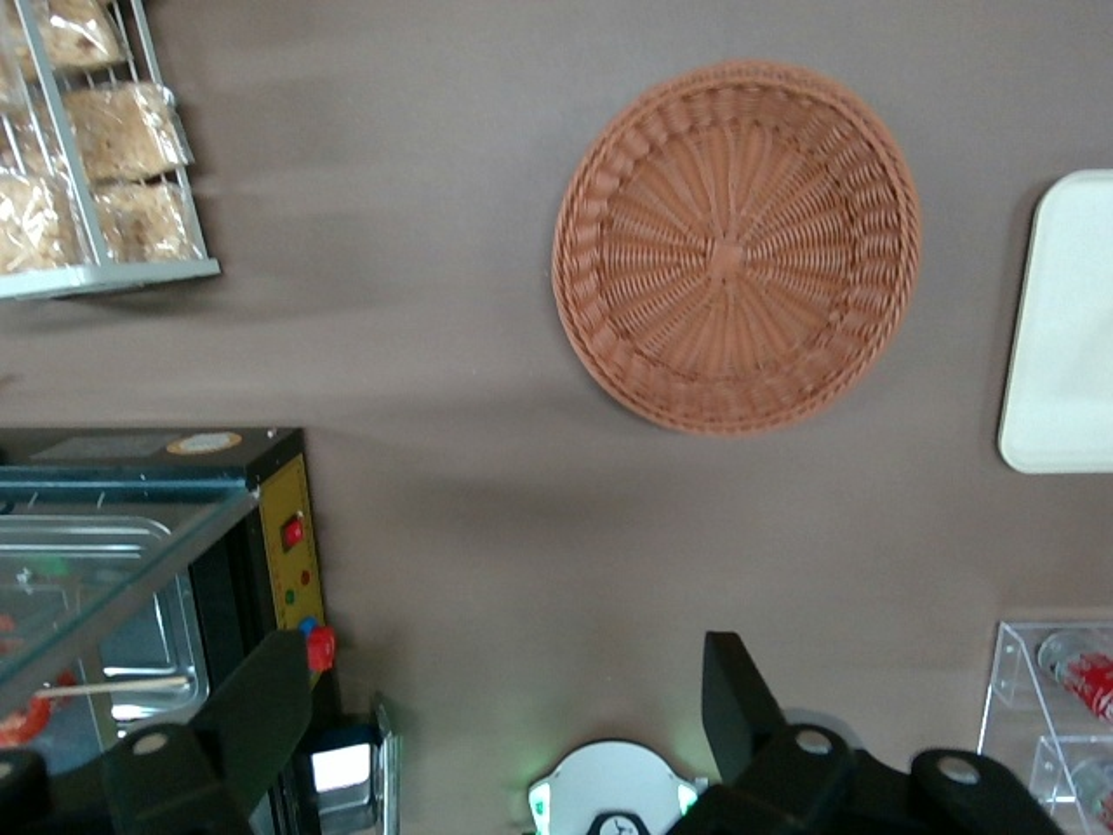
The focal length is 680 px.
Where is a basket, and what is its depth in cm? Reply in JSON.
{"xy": [734, 244], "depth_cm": 57.9}
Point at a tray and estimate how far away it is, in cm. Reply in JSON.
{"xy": [1061, 333], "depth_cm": 60.2}
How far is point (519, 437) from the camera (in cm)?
64.8
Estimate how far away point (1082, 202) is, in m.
0.570
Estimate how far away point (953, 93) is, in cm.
55.4
